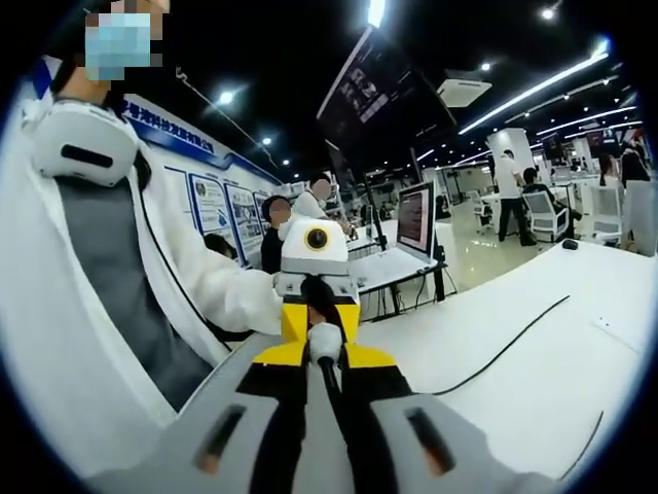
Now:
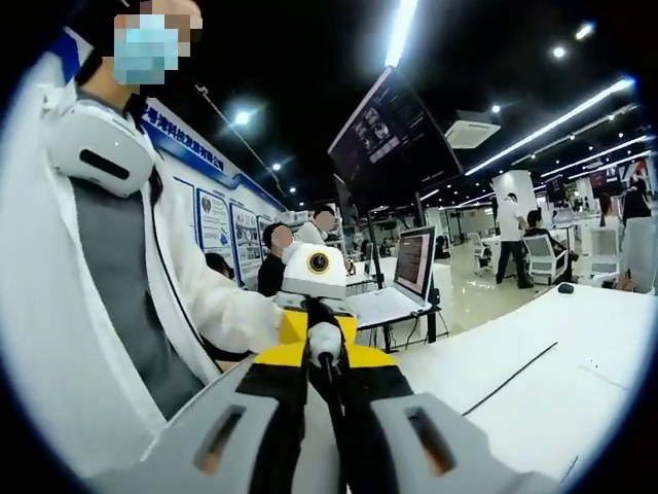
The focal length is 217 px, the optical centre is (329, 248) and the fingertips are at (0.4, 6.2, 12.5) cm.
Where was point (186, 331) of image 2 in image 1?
[189, 314]
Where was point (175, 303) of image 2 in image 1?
[175, 286]
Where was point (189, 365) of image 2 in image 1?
[195, 348]
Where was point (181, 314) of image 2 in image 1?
[182, 297]
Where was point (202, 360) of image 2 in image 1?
[207, 341]
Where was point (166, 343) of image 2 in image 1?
[168, 328]
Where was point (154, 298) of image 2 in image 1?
[152, 284]
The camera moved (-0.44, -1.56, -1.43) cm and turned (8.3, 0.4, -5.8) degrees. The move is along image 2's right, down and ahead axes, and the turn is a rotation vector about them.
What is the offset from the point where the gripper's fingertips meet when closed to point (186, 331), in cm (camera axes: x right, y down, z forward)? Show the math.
Match in image 1: (189, 314)
Lens distortion: too large to triangulate
Estimated depth ~ 24.3 cm
Right of the camera ~ -20.3 cm
Down from the camera ~ 11.9 cm
Offset = (right, down, depth) - fingertips = (-20.3, 11.9, 24.3) - (0.4, 6.2, 12.5) = (-20.7, 5.7, 11.8) cm
Between the fingers? no
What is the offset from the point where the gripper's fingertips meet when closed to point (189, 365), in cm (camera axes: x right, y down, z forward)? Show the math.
Match in image 1: (195, 348)
Lens distortion: too large to triangulate
Estimated depth ~ 22.7 cm
Right of the camera ~ -19.8 cm
Down from the camera ~ 16.7 cm
Offset = (right, down, depth) - fingertips = (-19.8, 16.7, 22.7) - (0.4, 6.2, 12.5) = (-20.2, 10.5, 10.2) cm
Between the fingers? no
